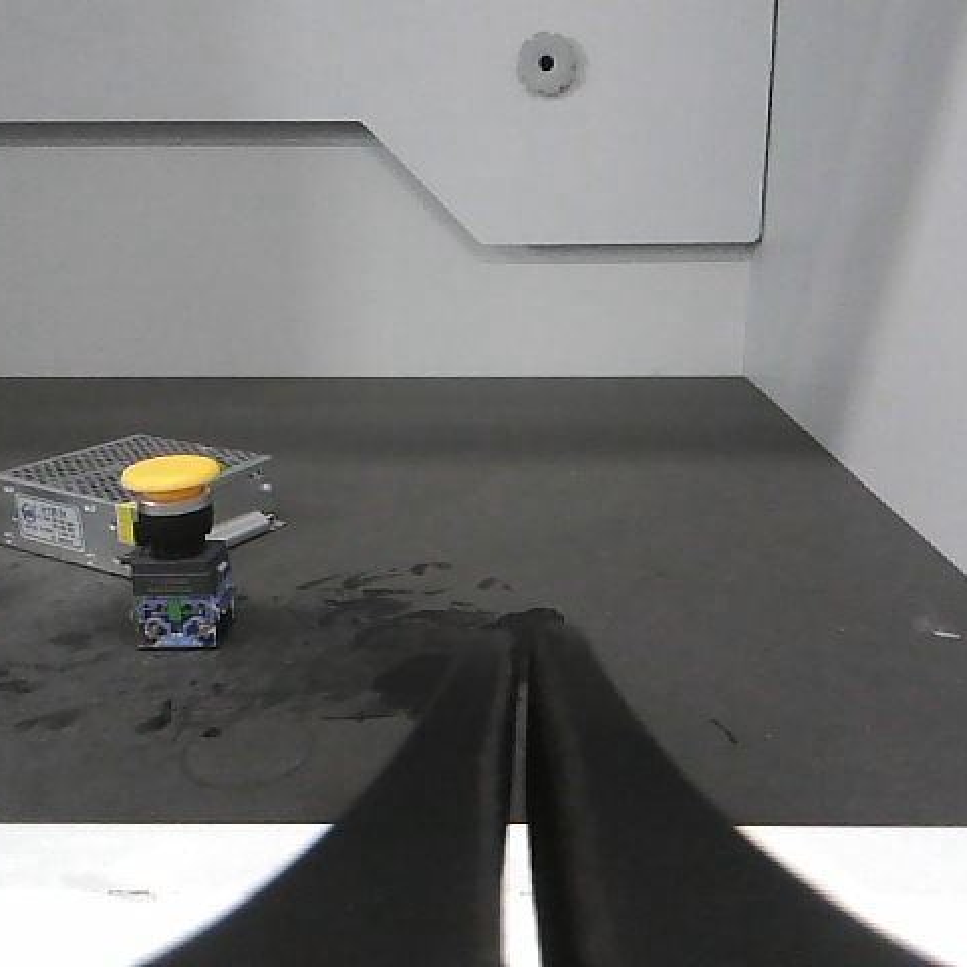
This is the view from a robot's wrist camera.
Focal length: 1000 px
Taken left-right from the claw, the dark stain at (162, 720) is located 5.0 inches left.
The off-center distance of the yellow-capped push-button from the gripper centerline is 5.5 inches left.
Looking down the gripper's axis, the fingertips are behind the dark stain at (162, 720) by 8.2 inches.
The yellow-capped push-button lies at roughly 15.8 inches from the camera.
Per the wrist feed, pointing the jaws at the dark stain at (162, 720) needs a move down.
